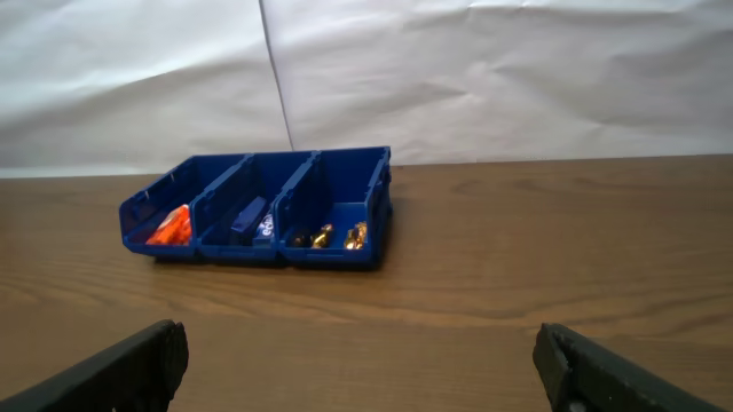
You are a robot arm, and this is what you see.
**Say how far the tool tip is from the blue three-compartment tray at 322,187.**
39.8 cm.

**Say how far the tool tip is from the gold candy at 322,238.**
33.9 cm.

